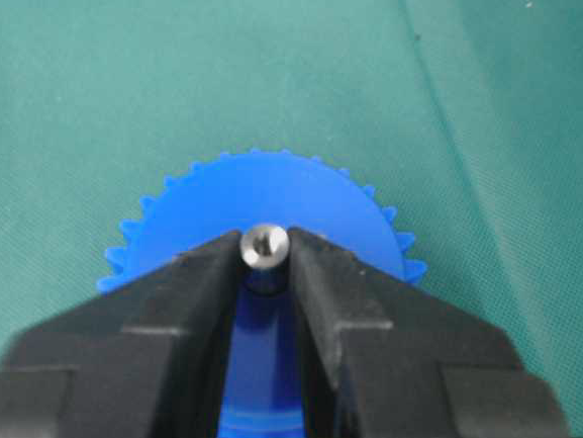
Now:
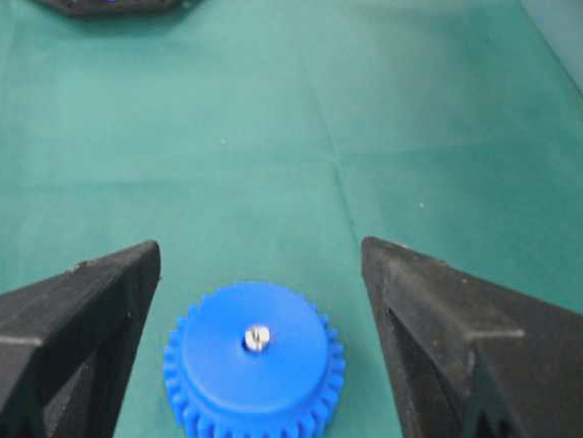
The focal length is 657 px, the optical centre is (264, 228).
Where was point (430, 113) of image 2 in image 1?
out of view
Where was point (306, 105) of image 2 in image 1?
out of view
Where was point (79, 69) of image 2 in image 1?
out of view
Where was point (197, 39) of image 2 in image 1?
out of view
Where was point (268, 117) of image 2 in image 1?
out of view
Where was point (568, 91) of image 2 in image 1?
out of view
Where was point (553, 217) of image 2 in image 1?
out of view
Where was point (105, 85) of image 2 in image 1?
out of view
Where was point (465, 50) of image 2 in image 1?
out of view
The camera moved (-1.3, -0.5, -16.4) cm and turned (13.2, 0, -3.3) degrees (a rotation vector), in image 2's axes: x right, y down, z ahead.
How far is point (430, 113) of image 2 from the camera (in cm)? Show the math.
In image 1: out of view, so can't triangulate
Estimated depth ~ 50.6 cm
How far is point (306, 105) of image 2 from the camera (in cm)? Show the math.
In image 1: out of view, so can't triangulate
Estimated depth ~ 51.2 cm
